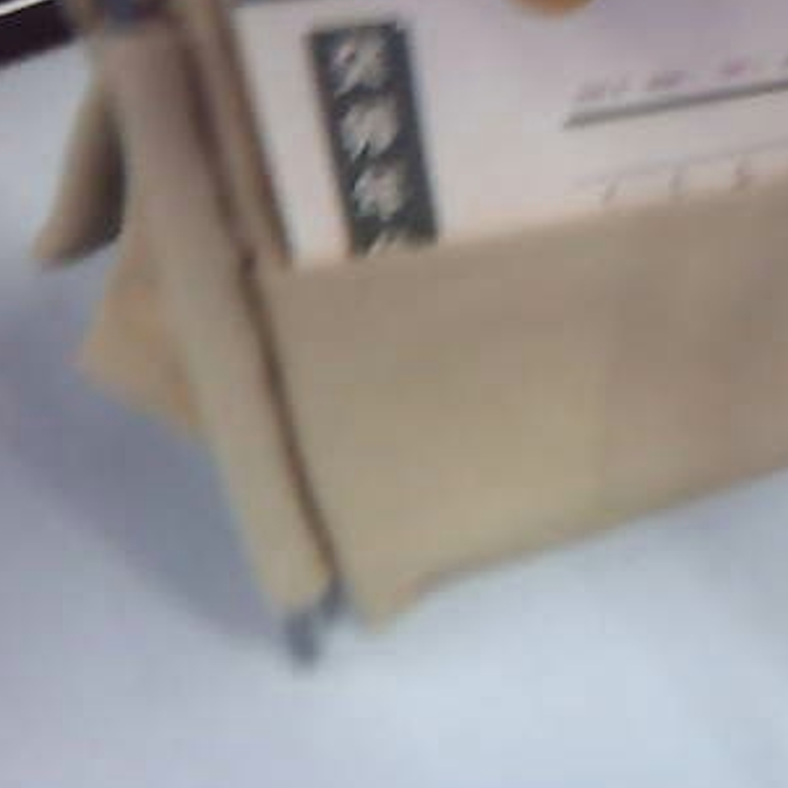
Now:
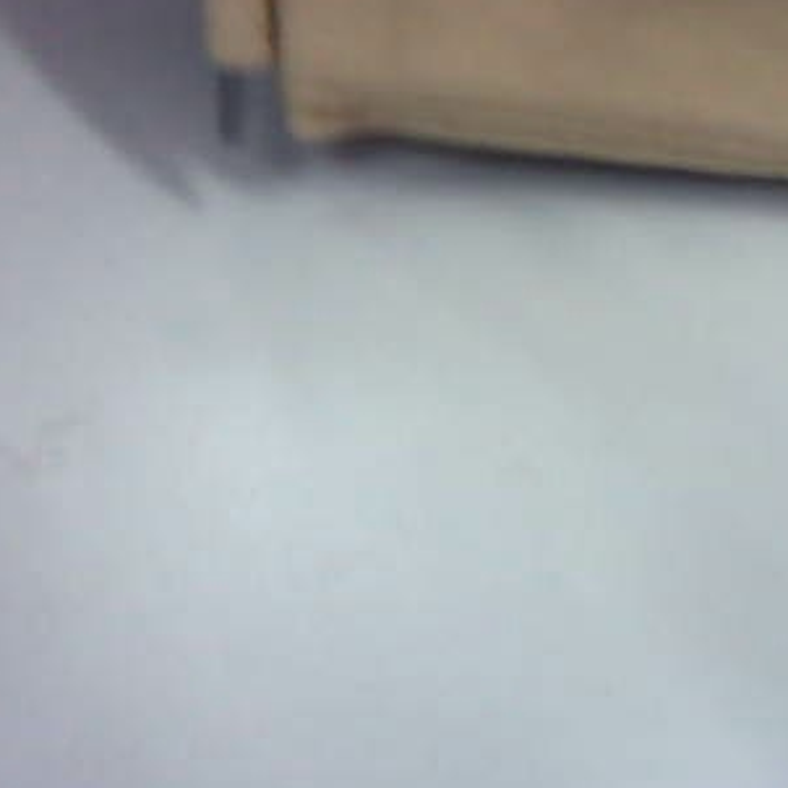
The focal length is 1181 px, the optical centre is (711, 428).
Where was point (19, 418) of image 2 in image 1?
hidden
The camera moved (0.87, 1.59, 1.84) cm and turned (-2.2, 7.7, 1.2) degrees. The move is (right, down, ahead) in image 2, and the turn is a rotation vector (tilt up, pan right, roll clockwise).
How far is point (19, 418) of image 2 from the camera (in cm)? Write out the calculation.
Same point in image 1: hidden, so can't triangulate
Depth by eye ~ 23.0 cm
